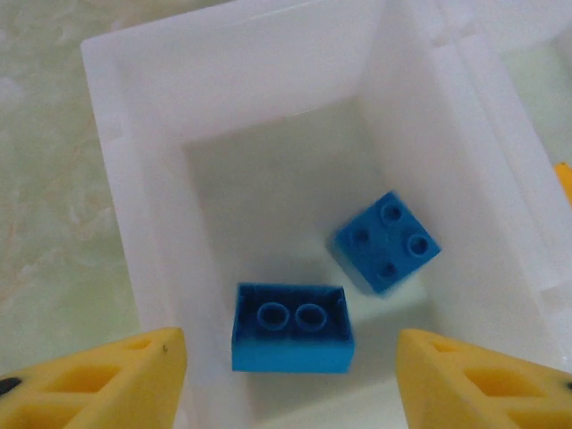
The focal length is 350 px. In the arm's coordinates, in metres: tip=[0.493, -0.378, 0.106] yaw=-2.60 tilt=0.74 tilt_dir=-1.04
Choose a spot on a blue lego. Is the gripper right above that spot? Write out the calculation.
Blue lego: pixel (290, 328)
Spot straight below the gripper: (289, 316)
Offset right in the image: about 0.001 m
Offset up in the image: about -0.005 m
Image right, in the arm's axes = (cos(yaw), sin(yaw)) = (cos(-2.60), sin(-2.60)) = (-0.857, -0.516)
Image up, in the arm's axes = (-sin(yaw), cos(yaw)) = (0.516, -0.857)
Move = offset right * image right + offset up * image up = 0.001 * (-0.857, -0.516) + (-0.005) * (0.516, -0.857) = (-0.003, 0.004) m
Target = tip + move = (0.493, -0.378) + (-0.003, 0.004) = (0.490, -0.374) m
Length of the move = sqrt((-0.003)^2 + 0.004^2) = 0.005 m
Lined up (within 0.02 m)? 0.005 < 0.02, so yes
